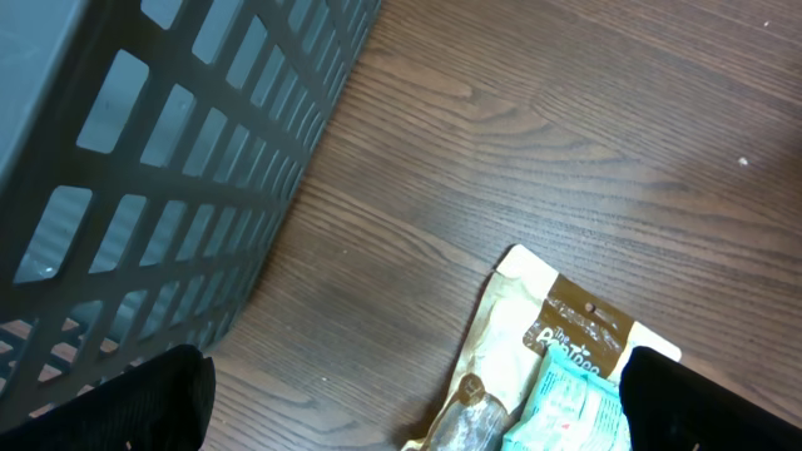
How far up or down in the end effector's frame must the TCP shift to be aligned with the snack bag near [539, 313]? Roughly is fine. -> Down: 12 centimetres.
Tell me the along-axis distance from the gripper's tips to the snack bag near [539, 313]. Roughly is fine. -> Approx. 18 centimetres.
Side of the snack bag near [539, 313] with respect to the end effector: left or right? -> Right.
